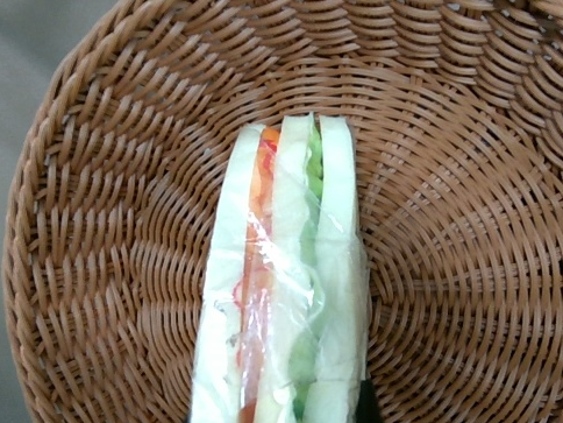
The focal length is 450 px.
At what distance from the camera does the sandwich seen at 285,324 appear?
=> About 12.8 centimetres.
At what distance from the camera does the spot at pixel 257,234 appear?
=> About 14.5 centimetres.
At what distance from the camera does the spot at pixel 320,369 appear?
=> About 12.3 centimetres.
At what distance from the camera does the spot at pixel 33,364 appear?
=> About 21.4 centimetres.
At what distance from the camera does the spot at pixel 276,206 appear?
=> About 15.0 centimetres.
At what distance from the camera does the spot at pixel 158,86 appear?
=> About 21.1 centimetres.
